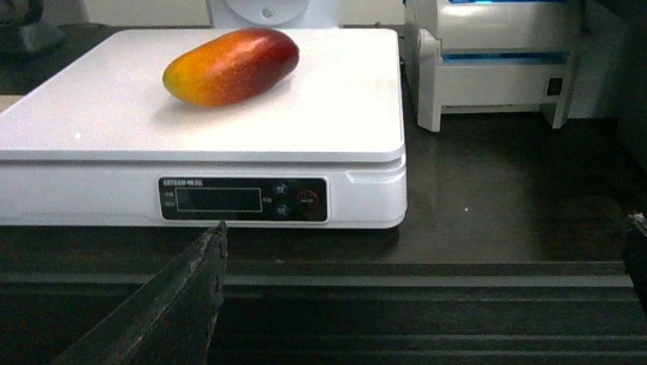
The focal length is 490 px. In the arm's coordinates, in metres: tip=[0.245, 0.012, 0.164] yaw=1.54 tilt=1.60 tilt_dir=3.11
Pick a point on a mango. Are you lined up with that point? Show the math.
Mango: pixel (231, 65)
Going straight down, the gripper lands: below the picture
Error right in the picture ≈ -0.131 m
Error up in the picture ≈ 0.300 m
Picture right, in the arm's axes = (cos(yaw), sin(yaw)) = (cos(1.54), sin(1.54)) = (0.031, 1.000)
Picture up, in the arm's axes = (-sin(yaw), cos(yaw)) = (-1.000, 0.031)
Move = error right × picture right + error up × picture up = -0.131 × (0.031, 1.000) + 0.300 × (-1.000, 0.031) = (-0.304, -0.122) m
Goal = tip + move = (0.245, 0.012) + (-0.304, -0.122) = (-0.059, -0.110) m
Distance to move = √((-0.304)² + (-0.122)²) = 0.328 m
Lined up (within 0.02 m)? 0.328 ≥ 0.02, so no
